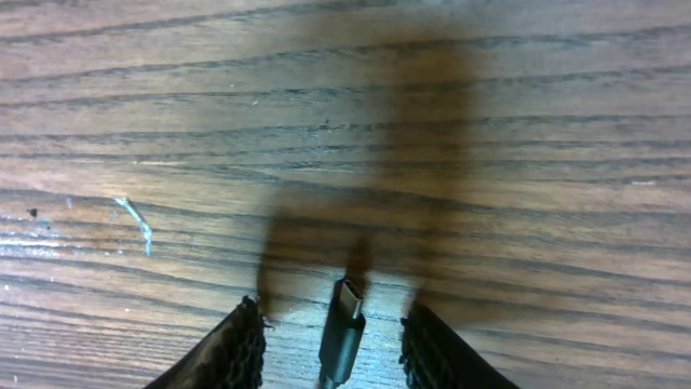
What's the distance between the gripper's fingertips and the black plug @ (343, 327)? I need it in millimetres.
2 mm

